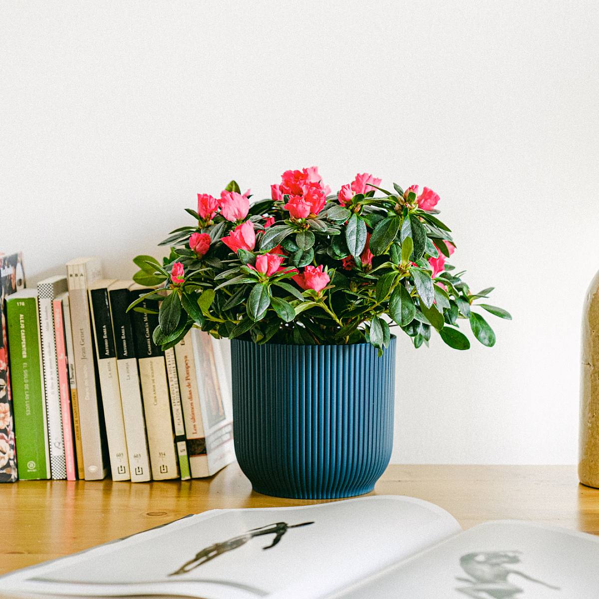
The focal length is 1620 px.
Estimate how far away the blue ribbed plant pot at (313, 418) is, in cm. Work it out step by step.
Edges: (232, 418), (394, 418)
True size ≈ 14.4 cm
Size in the image = 394 - 232 = 162 px
Depth = focal length * true size / size in the image = 1620 * 14.4 / 162 = 144.0 cm
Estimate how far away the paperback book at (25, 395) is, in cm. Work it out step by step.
Edges: (20, 292), (33, 479)
True size ≈ 17.8 cm
Size in the image = sqrt((33 - 20)^2 + (479 - 292)^2) = 187 px
Depth = focal length * true size / size in the image = 1620 * 17.8 / 187 = 154.2 cm
